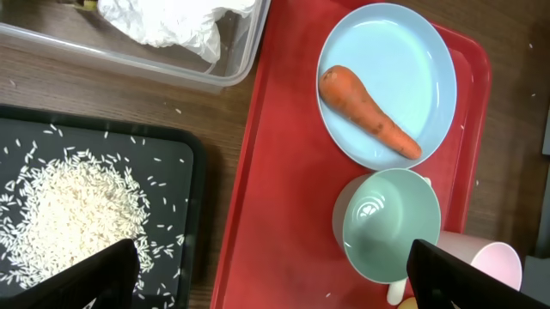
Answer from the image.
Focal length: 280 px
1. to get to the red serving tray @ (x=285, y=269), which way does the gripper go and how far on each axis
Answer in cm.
The fingertips need to go 1.1 centimeters right, 17.0 centimeters down and 14.4 centimeters forward.
